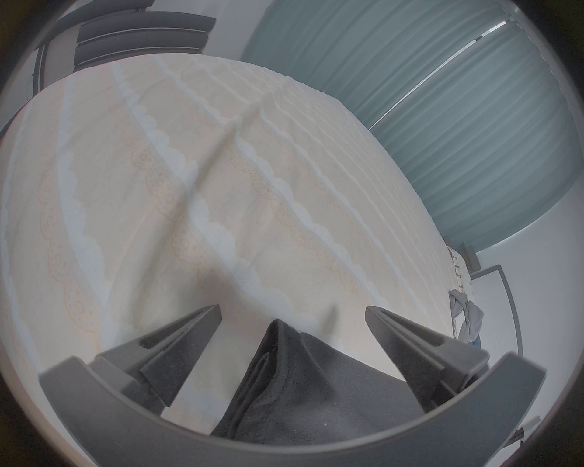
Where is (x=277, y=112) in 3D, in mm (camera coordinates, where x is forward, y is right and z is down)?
(216, -22, -197)

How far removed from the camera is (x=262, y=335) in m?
0.08

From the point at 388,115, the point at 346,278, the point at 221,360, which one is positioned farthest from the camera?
the point at 388,115

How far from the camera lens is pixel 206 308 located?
7.1 cm

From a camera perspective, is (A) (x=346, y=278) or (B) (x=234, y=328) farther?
(A) (x=346, y=278)

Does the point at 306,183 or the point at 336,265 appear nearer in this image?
the point at 336,265

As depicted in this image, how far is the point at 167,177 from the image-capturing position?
0.09 m

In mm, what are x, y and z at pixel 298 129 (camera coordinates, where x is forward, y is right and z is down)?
(224, 12, -165)

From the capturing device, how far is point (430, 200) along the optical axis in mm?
1125

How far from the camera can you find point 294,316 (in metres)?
0.10

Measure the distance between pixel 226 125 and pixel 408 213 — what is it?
521mm

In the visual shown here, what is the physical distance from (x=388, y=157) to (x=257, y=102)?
3.049 ft

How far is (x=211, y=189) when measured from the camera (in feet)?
0.34

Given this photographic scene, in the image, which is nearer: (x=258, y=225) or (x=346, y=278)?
(x=258, y=225)

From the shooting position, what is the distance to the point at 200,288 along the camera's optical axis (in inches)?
2.98

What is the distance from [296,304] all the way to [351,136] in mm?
510

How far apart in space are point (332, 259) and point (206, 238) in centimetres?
10.6

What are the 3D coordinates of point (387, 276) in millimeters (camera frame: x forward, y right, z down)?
(187, 130, 57)

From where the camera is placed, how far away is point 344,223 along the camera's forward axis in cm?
17.7

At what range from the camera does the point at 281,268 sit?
0.357 ft

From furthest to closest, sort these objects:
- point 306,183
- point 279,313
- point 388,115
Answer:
point 388,115, point 306,183, point 279,313

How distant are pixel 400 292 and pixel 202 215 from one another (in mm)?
254

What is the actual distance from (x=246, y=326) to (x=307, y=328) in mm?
43
